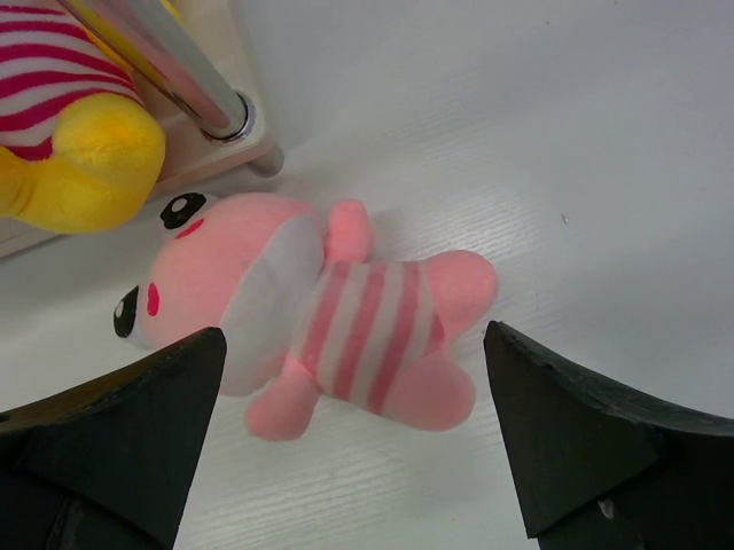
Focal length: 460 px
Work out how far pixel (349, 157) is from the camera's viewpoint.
approx. 0.297 meters
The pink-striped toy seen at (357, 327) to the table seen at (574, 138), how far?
approx. 0.187 meters
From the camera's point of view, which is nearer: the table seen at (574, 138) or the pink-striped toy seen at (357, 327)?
the pink-striped toy
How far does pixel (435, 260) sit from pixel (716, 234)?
approx. 0.179 meters
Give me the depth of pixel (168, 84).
approx. 0.180 meters
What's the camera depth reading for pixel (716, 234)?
approx. 0.269 meters
